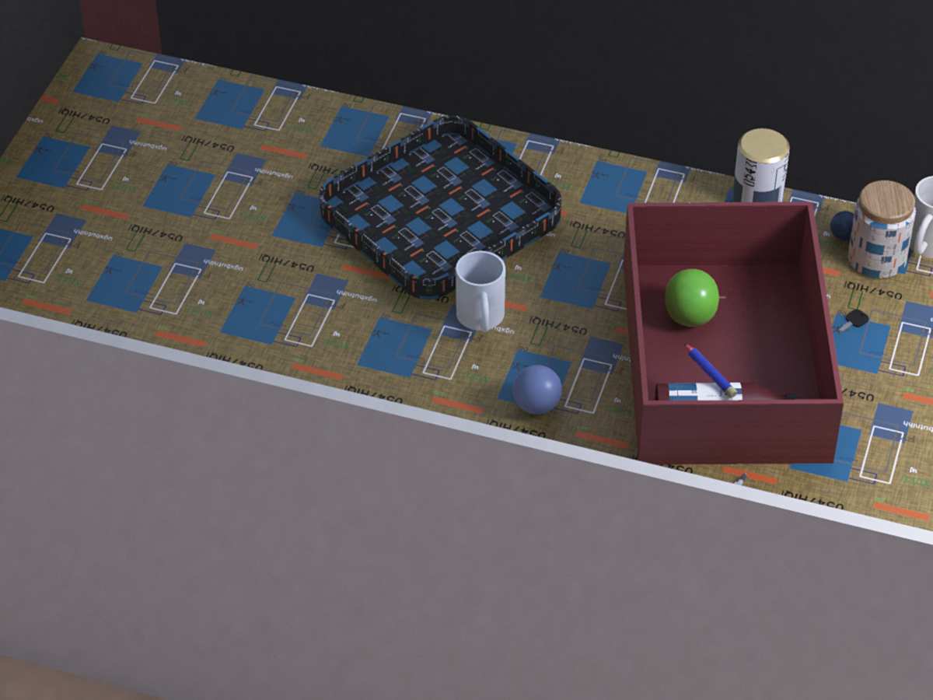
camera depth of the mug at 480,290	334 centimetres
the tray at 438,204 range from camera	357 centimetres
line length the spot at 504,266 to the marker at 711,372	33 centimetres
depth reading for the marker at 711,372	324 centimetres
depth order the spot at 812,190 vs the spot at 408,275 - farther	the spot at 812,190
